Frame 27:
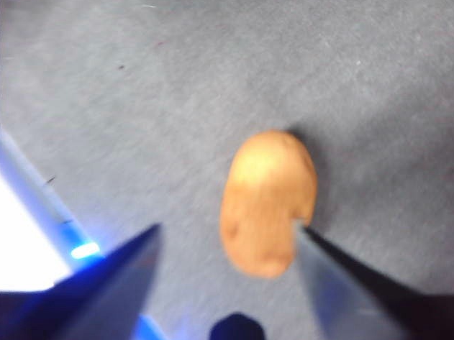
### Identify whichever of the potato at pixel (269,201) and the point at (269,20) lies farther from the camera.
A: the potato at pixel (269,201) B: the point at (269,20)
B

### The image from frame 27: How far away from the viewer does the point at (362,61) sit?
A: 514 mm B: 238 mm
B

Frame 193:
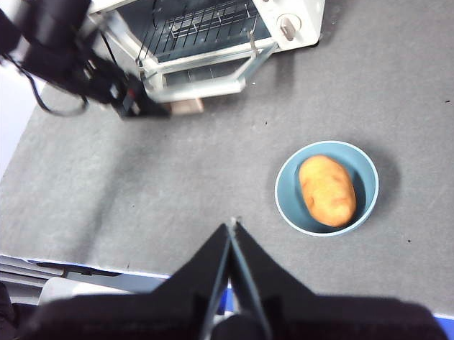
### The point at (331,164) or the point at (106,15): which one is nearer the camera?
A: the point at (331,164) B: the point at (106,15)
A

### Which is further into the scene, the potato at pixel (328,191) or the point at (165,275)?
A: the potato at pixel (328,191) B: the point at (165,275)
B

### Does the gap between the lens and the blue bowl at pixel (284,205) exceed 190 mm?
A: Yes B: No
A

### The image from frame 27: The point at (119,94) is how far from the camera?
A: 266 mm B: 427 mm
A

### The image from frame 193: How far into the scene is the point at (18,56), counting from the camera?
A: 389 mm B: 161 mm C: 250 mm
A

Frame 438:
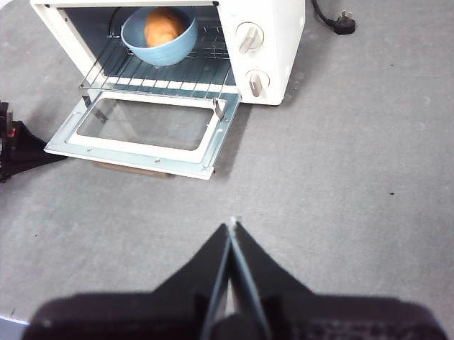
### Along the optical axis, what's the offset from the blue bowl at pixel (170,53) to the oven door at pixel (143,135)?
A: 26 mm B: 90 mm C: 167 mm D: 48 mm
B

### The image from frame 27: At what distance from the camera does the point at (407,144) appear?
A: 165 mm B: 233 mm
B

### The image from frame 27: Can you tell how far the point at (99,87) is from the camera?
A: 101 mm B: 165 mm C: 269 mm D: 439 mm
C

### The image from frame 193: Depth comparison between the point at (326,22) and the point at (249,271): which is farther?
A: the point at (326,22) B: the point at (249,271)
A

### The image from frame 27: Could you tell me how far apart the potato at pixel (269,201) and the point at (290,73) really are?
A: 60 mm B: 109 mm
B

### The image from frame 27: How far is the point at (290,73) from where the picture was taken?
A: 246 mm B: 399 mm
A

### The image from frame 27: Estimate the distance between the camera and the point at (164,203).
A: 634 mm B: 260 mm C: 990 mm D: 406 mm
B

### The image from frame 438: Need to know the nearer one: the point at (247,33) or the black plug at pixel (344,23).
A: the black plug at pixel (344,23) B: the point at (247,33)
B

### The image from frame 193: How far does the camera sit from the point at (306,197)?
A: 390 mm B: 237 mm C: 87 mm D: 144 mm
A

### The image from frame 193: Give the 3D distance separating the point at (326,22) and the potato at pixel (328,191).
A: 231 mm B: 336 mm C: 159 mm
B

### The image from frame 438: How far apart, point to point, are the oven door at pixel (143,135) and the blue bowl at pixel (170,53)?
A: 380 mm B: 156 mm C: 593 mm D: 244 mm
B

